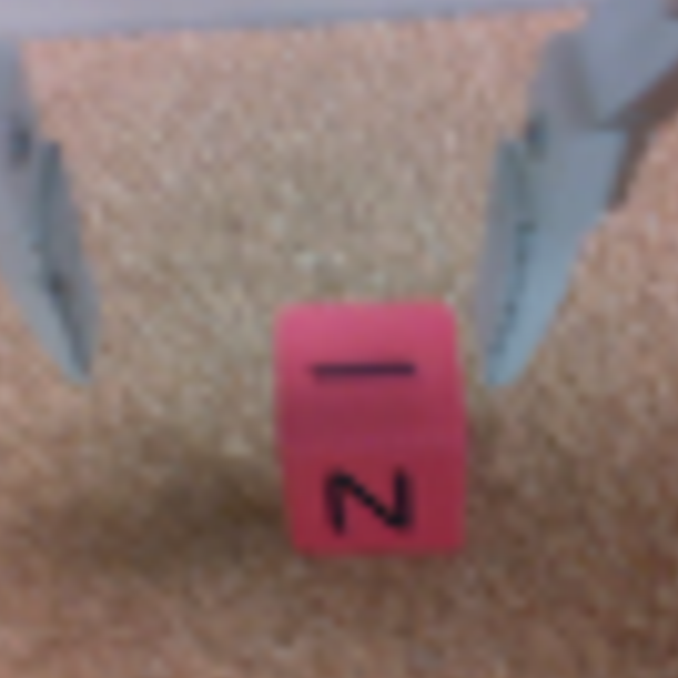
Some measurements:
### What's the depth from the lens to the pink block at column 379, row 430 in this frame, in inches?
7.8

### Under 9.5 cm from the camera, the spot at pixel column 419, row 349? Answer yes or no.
No

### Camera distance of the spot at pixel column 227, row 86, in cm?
32.9

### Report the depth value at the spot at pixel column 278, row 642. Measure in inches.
8.2

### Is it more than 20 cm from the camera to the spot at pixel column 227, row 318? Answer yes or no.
Yes

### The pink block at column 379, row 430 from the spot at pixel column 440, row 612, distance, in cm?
4.1

